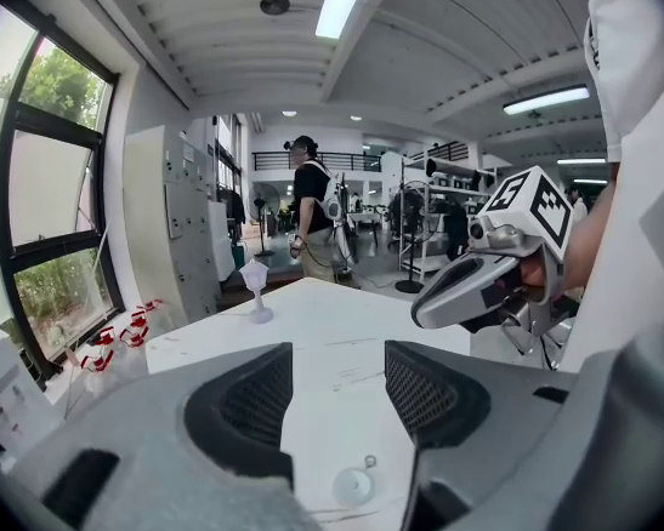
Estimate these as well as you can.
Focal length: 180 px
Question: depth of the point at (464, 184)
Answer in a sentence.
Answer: The depth of the point at (464, 184) is 104.5 inches.

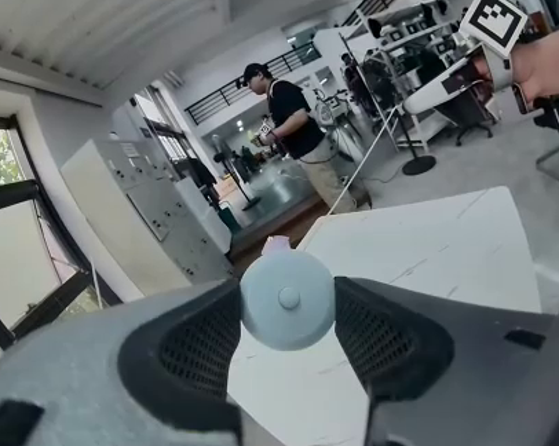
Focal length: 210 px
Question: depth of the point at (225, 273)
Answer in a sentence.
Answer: The depth of the point at (225, 273) is 88.7 inches.

